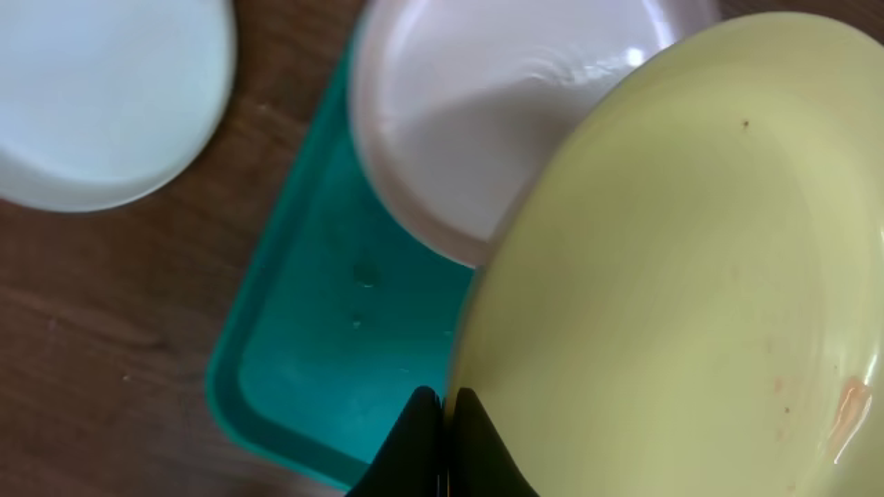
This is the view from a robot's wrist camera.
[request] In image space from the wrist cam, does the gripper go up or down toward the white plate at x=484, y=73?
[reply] It has to go up to point at the white plate at x=484, y=73.
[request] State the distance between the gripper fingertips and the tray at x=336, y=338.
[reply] It's 200 mm.
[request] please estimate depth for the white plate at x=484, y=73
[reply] I'd say 251 mm.
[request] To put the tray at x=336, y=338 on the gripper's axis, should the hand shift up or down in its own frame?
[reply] For pointing at the tray at x=336, y=338, the required vertical shift in the gripper frame is down.
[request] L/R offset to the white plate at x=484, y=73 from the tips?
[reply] Something like 22 mm to the right.
